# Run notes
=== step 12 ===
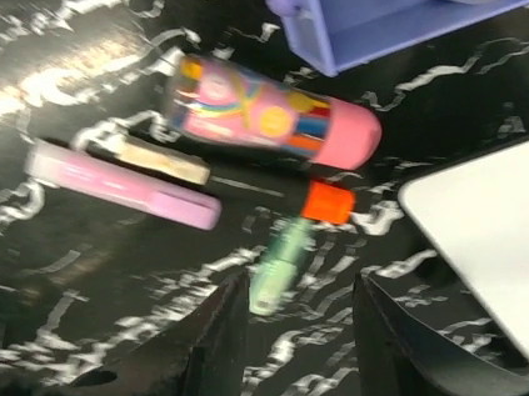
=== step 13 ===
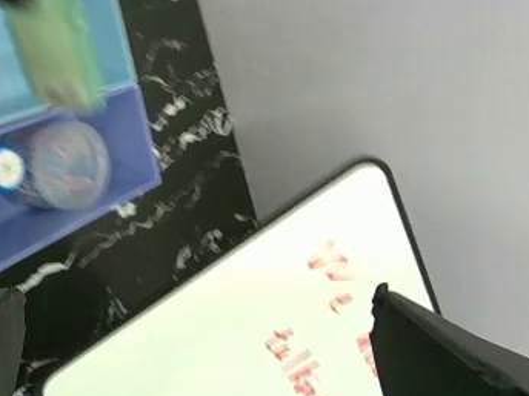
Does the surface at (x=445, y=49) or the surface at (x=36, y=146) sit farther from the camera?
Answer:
surface at (x=445, y=49)
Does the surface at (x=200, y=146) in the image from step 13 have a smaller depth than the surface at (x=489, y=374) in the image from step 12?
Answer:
No
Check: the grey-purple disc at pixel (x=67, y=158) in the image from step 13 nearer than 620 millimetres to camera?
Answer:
Yes
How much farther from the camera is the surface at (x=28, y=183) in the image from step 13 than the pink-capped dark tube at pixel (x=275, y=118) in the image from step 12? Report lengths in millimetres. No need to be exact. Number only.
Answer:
86
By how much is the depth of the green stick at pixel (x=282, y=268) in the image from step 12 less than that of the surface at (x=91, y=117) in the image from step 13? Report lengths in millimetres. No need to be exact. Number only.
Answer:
72
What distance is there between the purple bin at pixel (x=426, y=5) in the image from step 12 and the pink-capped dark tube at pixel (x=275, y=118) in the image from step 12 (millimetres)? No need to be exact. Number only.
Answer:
122
